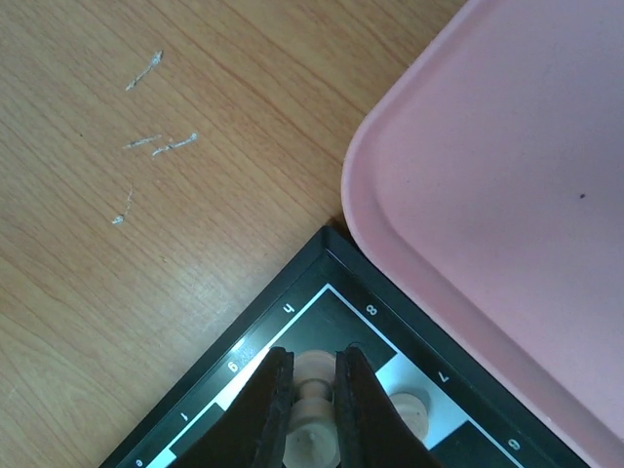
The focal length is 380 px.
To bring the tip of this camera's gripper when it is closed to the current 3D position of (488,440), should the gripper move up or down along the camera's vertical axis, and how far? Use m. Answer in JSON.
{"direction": "down", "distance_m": 0.034}

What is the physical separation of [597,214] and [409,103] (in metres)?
0.07

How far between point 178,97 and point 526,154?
0.410 ft

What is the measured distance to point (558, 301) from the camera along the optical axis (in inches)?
4.96

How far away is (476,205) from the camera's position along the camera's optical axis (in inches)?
5.00

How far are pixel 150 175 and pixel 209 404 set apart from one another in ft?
0.30

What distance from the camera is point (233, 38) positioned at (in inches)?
5.43

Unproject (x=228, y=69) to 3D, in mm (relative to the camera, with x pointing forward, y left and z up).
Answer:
(140, 31, 60)

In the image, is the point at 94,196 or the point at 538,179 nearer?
the point at 538,179

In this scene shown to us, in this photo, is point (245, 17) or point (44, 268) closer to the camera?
point (245, 17)

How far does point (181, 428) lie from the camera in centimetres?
14.7

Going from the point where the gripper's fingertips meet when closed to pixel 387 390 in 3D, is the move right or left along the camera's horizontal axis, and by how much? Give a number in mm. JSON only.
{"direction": "right", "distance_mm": 24}

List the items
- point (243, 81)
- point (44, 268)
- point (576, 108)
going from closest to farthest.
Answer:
point (576, 108)
point (243, 81)
point (44, 268)

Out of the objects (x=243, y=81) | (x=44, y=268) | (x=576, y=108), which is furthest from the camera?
(x=44, y=268)

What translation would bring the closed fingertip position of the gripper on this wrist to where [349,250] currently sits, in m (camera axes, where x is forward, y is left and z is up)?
(0.030, -0.011, 0.028)

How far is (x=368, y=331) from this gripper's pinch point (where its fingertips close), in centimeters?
3.6

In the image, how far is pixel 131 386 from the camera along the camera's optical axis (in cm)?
17.0

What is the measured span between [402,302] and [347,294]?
1.8 cm

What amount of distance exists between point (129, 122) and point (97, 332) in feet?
0.31

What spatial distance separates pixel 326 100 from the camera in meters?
0.13

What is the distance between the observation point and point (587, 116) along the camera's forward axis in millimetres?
117

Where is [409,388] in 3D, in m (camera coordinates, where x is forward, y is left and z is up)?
(0.127, -0.033, -0.052)

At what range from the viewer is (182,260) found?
155mm

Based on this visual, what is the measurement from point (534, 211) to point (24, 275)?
0.21 meters

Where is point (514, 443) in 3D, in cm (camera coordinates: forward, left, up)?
(12.3, -6.6, -6.8)

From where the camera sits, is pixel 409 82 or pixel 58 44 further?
pixel 58 44

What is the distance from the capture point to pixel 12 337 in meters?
0.18
